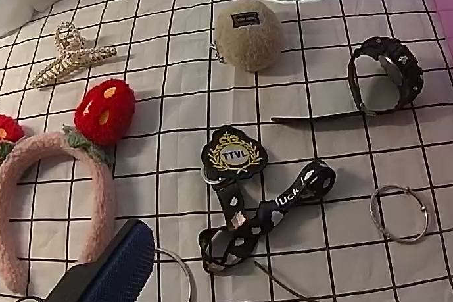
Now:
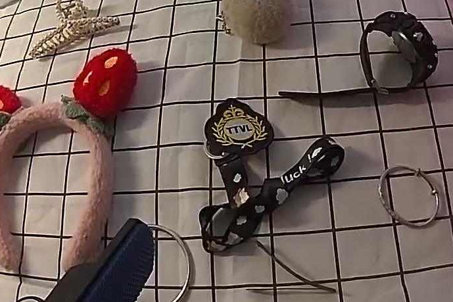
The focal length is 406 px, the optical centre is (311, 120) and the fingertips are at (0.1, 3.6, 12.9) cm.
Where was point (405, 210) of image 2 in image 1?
[396, 227]
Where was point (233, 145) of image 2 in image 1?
[229, 170]
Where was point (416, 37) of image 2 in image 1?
[401, 60]
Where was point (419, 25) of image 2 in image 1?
[403, 48]
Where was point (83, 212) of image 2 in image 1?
[87, 236]
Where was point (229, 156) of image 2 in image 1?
[225, 180]
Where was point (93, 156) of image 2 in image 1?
[95, 183]
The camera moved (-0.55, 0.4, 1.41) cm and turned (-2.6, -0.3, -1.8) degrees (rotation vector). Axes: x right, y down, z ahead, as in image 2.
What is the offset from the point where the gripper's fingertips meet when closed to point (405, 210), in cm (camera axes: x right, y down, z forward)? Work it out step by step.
Same point in image 1: (396, 227)
Lens distortion: small
Without the rotation = (396, 227) rotated by (2.6, 0.3, 1.8) degrees = (394, 210)
Parallax in x = 394 - 405 = -11 px
Pixels from centre = 394 - 311 = 83 px
Depth = (focal length · move right - pixels from centre · move ahead) / parallax = (406 · (-0.55) - 83 · 1.41) / (-11) = (-223.3 - 117.03) / (-11) = -340.33 / (-11) = 30.9 cm
Right of the camera ≈ 7.4 cm
Down from the camera ≈ 7.1 cm
From the fingertips = (right, down, depth) - fingertips = (7.4, 7.1, 30.9) - (0.1, 3.6, 12.9) = (7.3, 3.5, 18.0) cm
Between the fingers? no
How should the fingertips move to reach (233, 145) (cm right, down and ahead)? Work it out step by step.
Same point in image 1: (229, 170)
Lens distortion: small
Without the rotation = (229, 170) rotated by (2.6, 0.3, 1.8) degrees = (230, 149)
Parallax in y = 149 - 145 = 4 px, too small to triangulate
Depth by eye ≈ 30.7 cm
Right of the camera = (x - centre x) · depth / focal length = (233 - 311) · 30.7 / 406 = -5.9 cm
Down from the camera = (y - centre y) · depth / focal length = (145 - 120) · 30.7 / 406 = 1.9 cm
From the fingertips = (right, down, depth) - fingertips = (-5.9, 1.9, 30.7) - (0.1, 3.6, 12.9) = (-6.0, -1.7, 17.8) cm
Between the fingers? no
